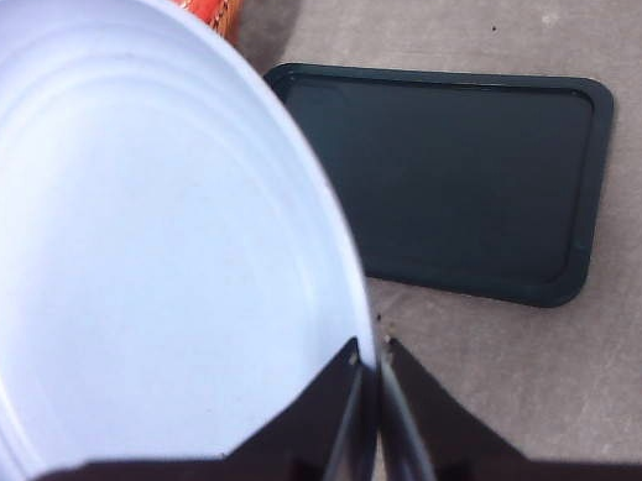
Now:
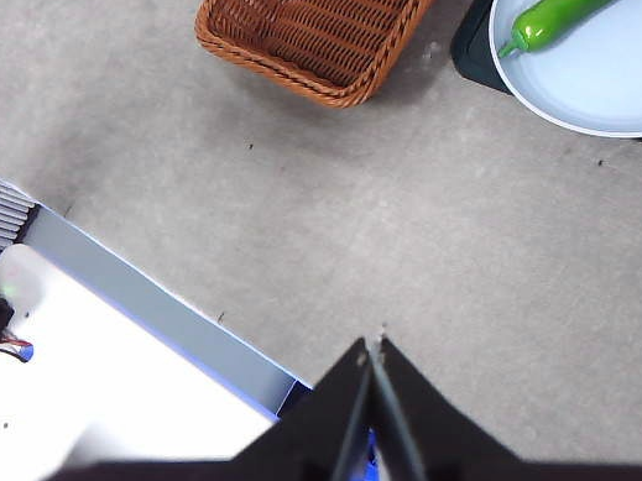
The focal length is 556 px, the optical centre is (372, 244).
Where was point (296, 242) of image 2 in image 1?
out of view
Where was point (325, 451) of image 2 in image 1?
on the gripper
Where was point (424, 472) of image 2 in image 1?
on the gripper
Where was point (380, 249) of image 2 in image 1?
hidden
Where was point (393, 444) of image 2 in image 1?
on the gripper
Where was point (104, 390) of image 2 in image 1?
out of view
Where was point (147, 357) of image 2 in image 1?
out of view
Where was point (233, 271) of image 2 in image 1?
out of view
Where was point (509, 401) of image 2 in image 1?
out of view
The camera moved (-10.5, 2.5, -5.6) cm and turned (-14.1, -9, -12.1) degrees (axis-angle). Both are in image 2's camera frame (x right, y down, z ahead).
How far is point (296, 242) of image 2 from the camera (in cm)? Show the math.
Match in image 1: out of view, so can't triangulate
Estimated depth ≈ 47.4 cm
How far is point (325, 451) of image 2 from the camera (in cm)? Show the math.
Match in image 1: it moves with the camera, so can't triangulate
Estimated depth ≈ 8.1 cm
